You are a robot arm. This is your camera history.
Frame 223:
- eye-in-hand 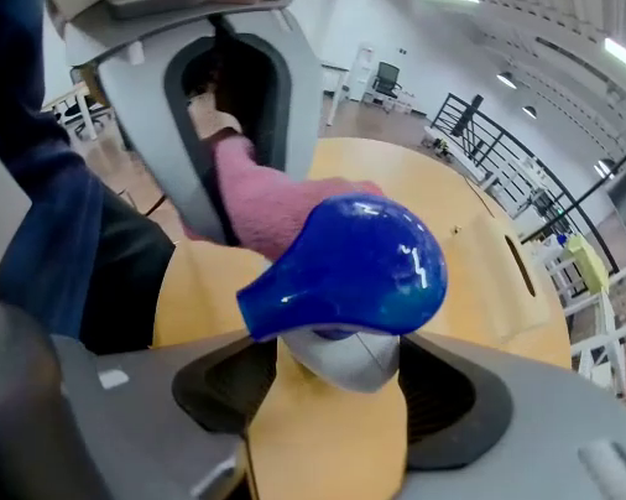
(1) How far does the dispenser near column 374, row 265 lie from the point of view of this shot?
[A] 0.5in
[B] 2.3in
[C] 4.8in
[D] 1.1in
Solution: B
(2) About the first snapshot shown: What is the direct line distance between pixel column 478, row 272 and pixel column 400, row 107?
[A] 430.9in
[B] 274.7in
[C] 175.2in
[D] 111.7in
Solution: C
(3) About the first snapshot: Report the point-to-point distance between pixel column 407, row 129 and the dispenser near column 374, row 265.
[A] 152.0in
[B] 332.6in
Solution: A
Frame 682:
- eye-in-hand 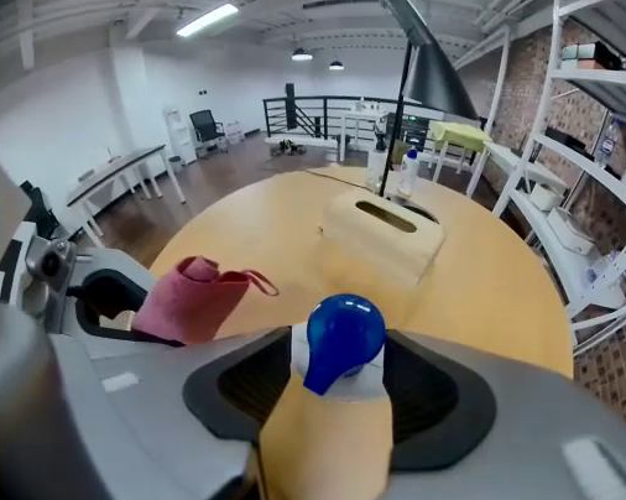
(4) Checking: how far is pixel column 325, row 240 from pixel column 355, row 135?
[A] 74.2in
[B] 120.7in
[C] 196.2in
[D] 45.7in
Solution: B
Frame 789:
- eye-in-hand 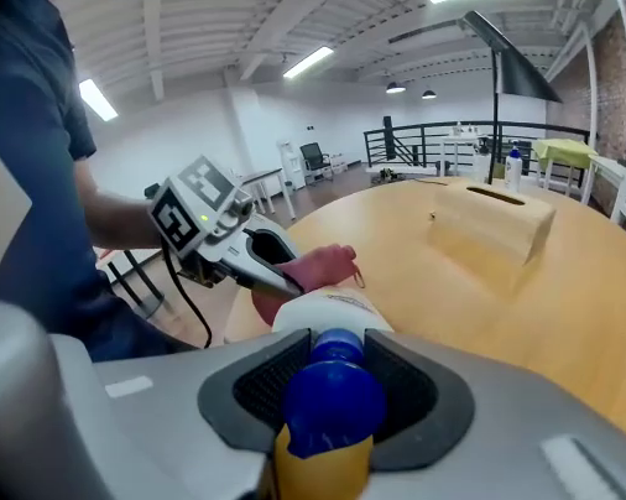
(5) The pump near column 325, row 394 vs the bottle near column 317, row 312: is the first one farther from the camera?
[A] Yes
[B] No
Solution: B
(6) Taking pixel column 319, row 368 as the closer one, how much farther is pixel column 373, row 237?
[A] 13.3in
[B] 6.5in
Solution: A
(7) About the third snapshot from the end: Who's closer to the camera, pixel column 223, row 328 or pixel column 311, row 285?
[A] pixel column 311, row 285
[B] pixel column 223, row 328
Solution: A
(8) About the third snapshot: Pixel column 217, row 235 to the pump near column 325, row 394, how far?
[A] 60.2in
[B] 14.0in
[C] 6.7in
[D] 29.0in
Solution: C
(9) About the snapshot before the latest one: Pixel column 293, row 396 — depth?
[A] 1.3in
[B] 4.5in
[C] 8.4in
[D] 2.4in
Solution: C
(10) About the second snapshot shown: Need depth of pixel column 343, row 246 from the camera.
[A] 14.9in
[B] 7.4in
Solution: A
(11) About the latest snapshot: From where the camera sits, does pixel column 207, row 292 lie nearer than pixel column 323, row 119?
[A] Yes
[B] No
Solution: A
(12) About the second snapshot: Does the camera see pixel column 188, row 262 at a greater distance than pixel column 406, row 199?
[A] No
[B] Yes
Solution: A
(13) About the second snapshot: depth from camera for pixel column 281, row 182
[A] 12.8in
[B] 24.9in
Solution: B
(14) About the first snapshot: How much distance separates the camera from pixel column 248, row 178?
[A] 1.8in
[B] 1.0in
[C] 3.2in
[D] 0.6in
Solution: C
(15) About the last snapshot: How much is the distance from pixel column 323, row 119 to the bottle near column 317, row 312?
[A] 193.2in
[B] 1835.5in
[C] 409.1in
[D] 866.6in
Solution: A
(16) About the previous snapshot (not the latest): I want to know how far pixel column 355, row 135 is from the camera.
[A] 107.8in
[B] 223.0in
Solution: A
